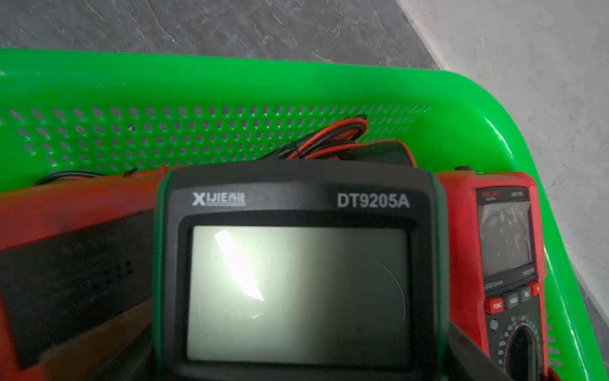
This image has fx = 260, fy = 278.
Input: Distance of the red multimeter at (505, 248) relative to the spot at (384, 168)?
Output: 129 mm.
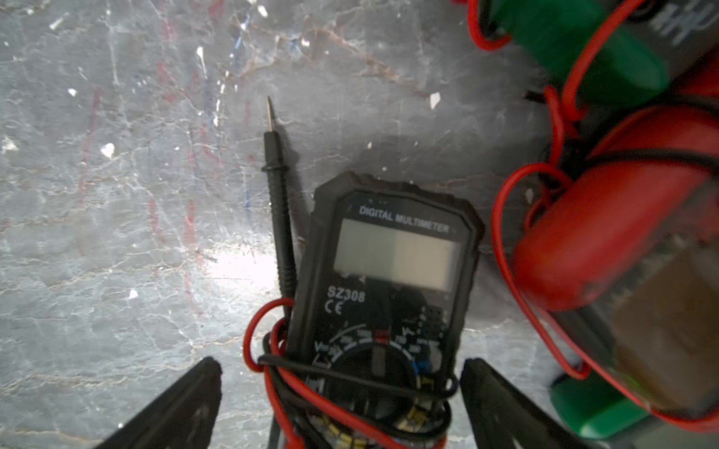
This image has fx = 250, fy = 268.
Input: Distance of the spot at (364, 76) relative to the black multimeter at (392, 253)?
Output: 72 mm.
